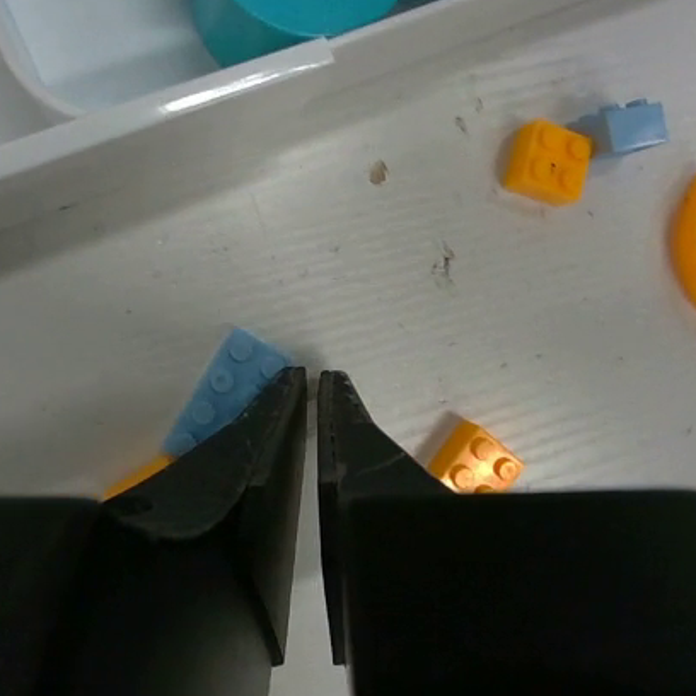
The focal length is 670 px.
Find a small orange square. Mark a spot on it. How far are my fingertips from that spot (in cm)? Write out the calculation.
Where the fingertips would meet: at (320, 384), depth ≈ 14.9 cm
Small orange square: at (550, 157), depth ≈ 15.8 cm
Forward = object depth − fingertip depth = 15.8 − 14.9 = 0.9 cm
Right of the fingertips ≈ 5.4 cm
Down from the fingertips ≈ -5.3 cm
Total distance = √(forward² + right² + down²) = √(0.9² + 5.4² + (-5.3)²) = 7.6 cm
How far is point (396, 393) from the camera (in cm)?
16.0
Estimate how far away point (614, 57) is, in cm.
17.3
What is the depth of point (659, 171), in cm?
17.7
